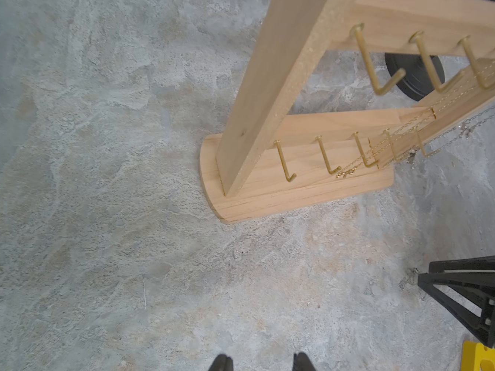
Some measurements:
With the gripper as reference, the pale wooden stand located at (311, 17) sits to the right.
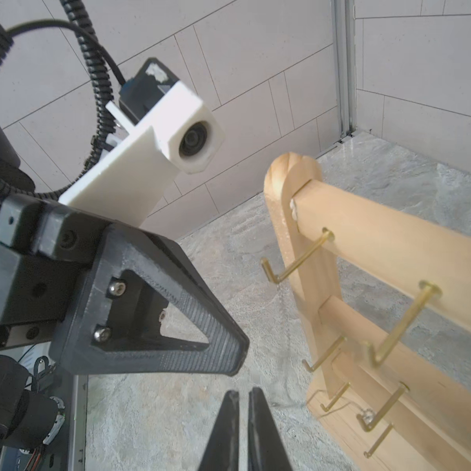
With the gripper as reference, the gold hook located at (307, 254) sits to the right.
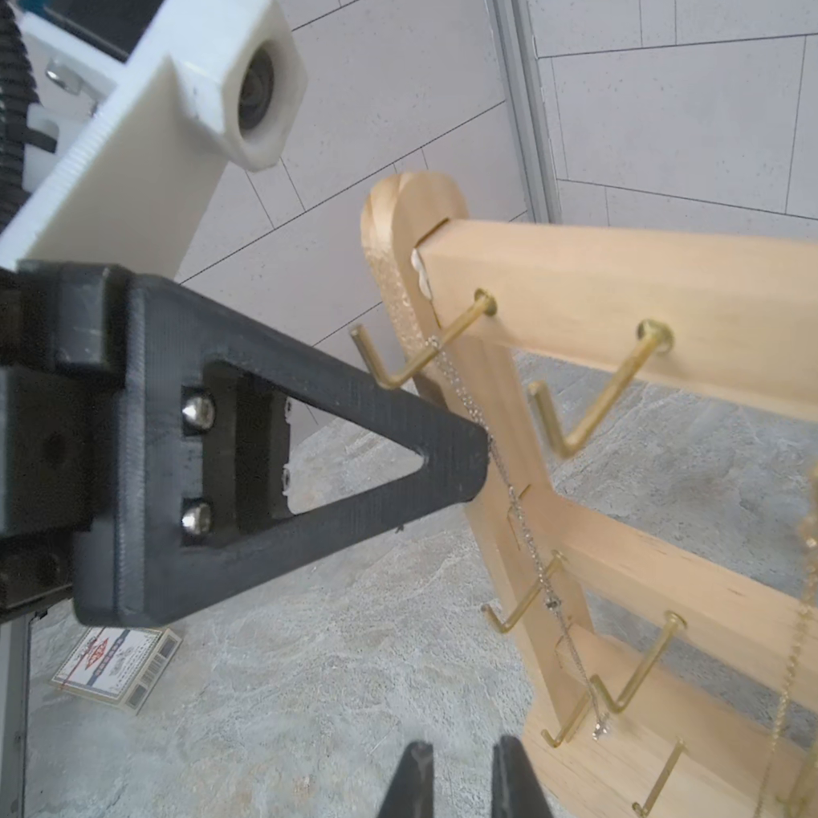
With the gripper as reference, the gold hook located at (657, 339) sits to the right.
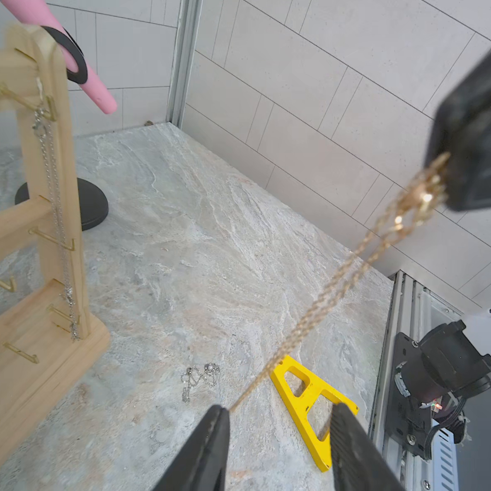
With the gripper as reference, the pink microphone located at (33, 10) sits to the left.
